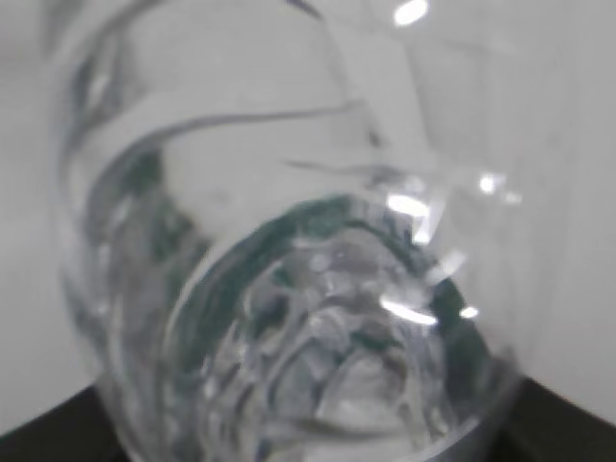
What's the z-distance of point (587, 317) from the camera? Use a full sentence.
The z-distance from the camera to point (587, 317) is 37.5 cm.
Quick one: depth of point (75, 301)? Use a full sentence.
Point (75, 301) appears at a camera distance of 22.7 cm.
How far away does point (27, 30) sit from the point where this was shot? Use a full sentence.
Judging by eye, point (27, 30) is 23.1 cm from the camera.
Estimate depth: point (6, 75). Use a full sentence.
The distance between the camera and point (6, 75) comes out to 22.0 cm.
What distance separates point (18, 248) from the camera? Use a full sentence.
The depth of point (18, 248) is 21.2 cm.
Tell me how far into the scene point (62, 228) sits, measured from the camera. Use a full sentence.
The range from the camera to point (62, 228) is 23.2 cm.
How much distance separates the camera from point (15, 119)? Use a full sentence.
The depth of point (15, 119) is 22.1 cm.
